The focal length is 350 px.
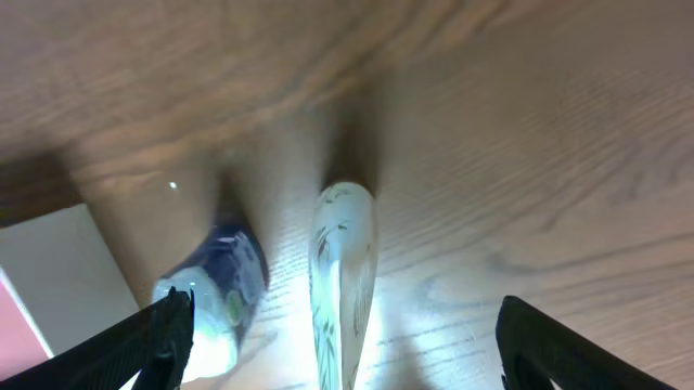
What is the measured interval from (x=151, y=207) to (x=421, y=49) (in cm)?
26.7

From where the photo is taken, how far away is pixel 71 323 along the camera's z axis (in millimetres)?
260

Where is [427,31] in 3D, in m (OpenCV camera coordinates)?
(0.066, -0.127, 0.275)

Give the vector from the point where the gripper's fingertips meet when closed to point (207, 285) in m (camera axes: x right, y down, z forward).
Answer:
(-0.085, 0.023, 0.126)

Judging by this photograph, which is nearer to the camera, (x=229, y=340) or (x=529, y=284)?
(x=229, y=340)

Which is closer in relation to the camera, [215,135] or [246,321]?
[246,321]

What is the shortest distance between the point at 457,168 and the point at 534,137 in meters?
0.068

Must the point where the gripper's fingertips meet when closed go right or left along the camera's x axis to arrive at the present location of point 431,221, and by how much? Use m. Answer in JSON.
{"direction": "right", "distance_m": 0.077}

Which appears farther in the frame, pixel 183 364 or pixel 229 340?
pixel 229 340

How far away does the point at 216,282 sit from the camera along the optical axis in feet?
0.751

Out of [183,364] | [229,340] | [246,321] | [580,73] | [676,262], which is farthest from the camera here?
[676,262]

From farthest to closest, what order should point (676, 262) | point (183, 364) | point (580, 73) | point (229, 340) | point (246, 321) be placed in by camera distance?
1. point (676, 262)
2. point (580, 73)
3. point (246, 321)
4. point (229, 340)
5. point (183, 364)

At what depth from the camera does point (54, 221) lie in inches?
10.82

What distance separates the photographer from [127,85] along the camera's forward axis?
28.8 centimetres

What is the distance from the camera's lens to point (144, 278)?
327 millimetres

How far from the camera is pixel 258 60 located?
11.10 inches

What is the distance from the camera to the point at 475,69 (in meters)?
0.281

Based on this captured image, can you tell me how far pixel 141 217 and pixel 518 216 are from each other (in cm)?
33.4

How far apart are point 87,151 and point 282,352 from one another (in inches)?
10.00

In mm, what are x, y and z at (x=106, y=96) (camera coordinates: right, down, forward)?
(-197, -81, 290)

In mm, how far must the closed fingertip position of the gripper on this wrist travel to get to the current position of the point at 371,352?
273

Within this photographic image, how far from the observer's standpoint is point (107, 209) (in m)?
0.312

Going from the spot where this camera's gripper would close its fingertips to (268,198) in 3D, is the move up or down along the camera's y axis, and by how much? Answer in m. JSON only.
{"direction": "up", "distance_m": 0.030}

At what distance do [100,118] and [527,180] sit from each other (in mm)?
366

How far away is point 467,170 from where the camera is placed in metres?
0.298

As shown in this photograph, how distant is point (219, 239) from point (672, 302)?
411 mm

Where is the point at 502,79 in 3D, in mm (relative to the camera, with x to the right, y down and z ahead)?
(128, -92, 282)
